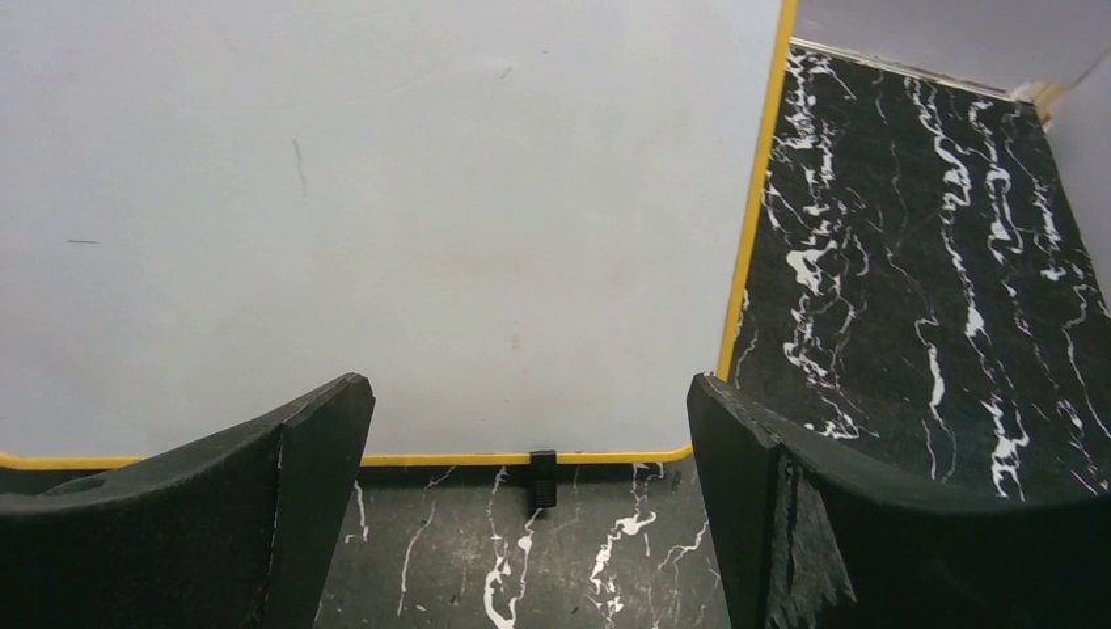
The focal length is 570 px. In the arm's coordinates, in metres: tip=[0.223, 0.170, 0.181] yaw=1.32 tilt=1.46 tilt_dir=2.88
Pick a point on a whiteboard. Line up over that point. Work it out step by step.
Whiteboard: pixel (402, 190)
Spot straight below the gripper: (509, 536)
Error right in the image ≈ -0.050 m
Error up in the image ≈ 0.104 m
Image right, in the arm's axes = (cos(yaw), sin(yaw)) = (cos(1.32), sin(1.32)) = (0.248, 0.969)
Image up, in the arm's axes = (-sin(yaw), cos(yaw)) = (-0.969, 0.248)
Move = error right × image right + error up × image up = -0.050 × (0.248, 0.969) + 0.104 × (-0.969, 0.248) = (-0.113, -0.023) m
Goal = tip + move = (0.223, 0.170) + (-0.113, -0.023) = (0.110, 0.147) m
Distance to move = √((-0.113)² + (-0.023)²) = 0.115 m
Lined up already (within 0.02 m)? 0.115 ≥ 0.02, so no
